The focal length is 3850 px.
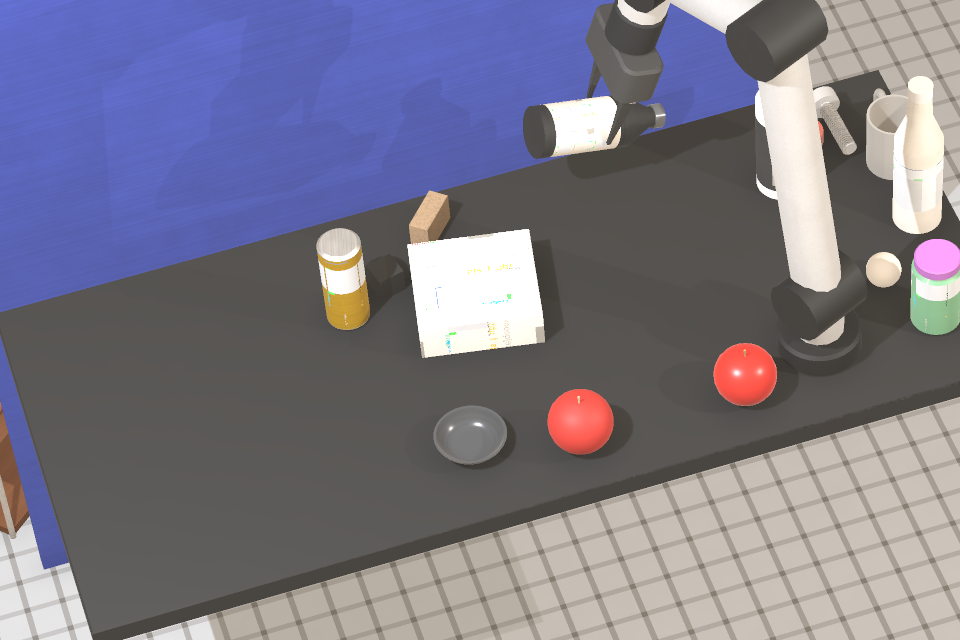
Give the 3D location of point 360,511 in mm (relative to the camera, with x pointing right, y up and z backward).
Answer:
(-139, -223, -4488)

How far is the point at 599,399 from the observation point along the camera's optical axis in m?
4.491

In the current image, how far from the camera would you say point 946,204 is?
15.540 feet

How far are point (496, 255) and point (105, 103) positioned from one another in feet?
1.966

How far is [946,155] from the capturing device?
5980 mm

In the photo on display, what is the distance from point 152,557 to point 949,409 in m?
1.605

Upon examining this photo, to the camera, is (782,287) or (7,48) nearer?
(782,287)

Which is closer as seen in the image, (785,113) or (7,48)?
(785,113)

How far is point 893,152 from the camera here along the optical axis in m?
4.730

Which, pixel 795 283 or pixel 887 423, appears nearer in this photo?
pixel 795 283

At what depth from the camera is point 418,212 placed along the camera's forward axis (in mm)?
4730

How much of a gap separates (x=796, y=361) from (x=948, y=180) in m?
1.450

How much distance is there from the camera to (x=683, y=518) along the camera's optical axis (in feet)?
18.231

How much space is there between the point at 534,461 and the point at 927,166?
1.956 ft

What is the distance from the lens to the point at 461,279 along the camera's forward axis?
4641mm

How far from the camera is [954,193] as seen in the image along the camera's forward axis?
5.928m

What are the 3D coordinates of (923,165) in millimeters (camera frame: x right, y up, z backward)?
(531, 185, -4615)
